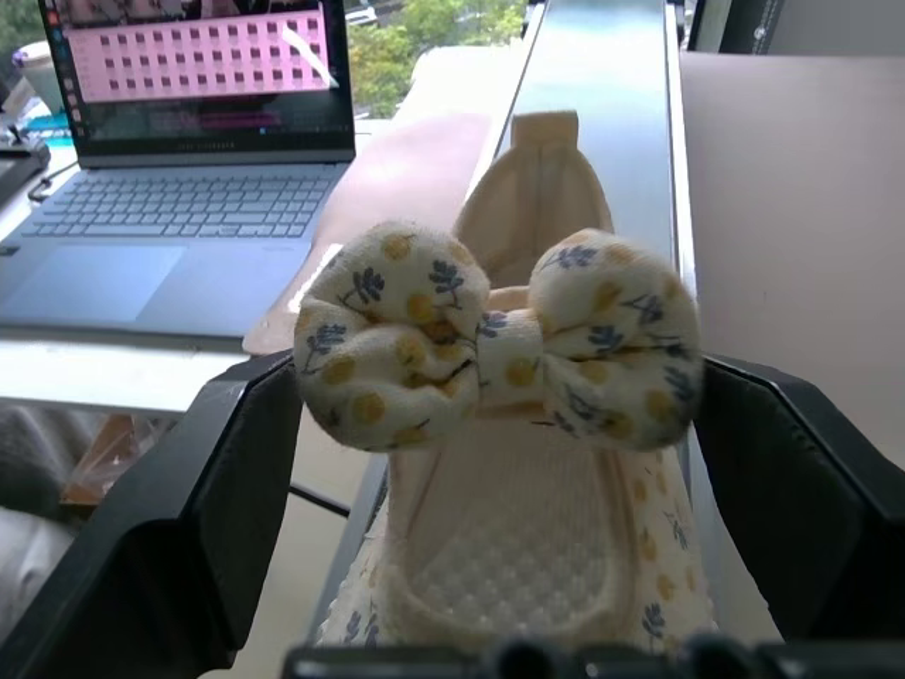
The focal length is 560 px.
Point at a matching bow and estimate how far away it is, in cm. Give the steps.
Position in the image: (403, 343)
Edges: (296, 335), (697, 335)
Span in the image = 697 - 296 = 401 px
Actual span ≈ 6.4 cm
Depth = focal length * actual span / span in the image = 560 * 6.4 / 401 = 8.9 cm
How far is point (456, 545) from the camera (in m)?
0.100
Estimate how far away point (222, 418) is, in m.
0.072
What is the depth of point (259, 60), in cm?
45.8
